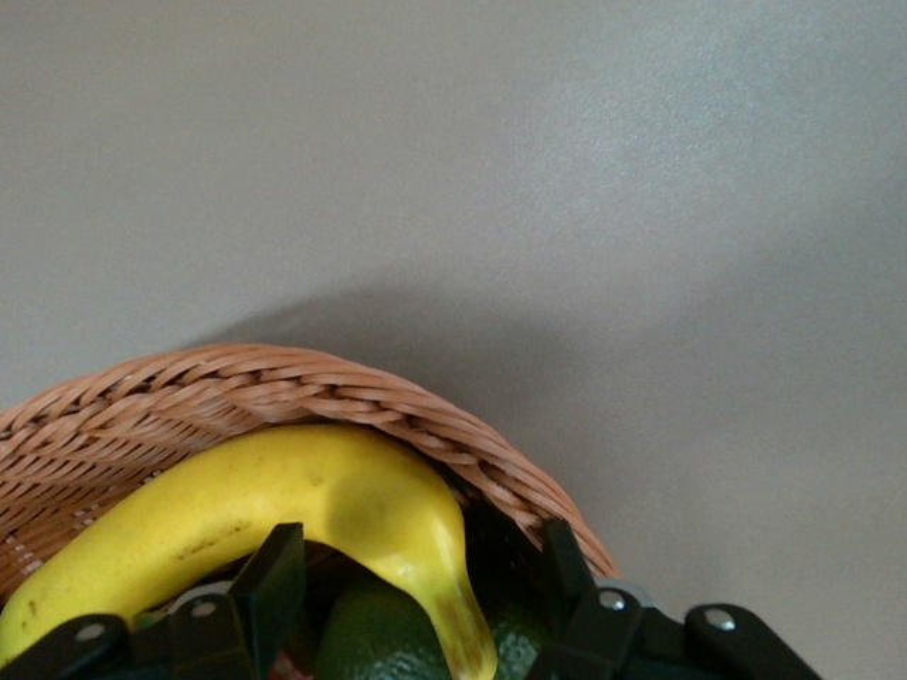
On the wrist cam picture, the basket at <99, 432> is away from where the fingers aim, vertically, by 3 centimeters up.
The horizontal offset in the image from the tool tip to the basket is 10 centimeters left.
From the hand's current position, the banana is to the left.
The Euclidean distance from the gripper fingertips to the green fruit at <379, 633> is 3 centimeters.
The banana sits 16 centimeters from the camera.
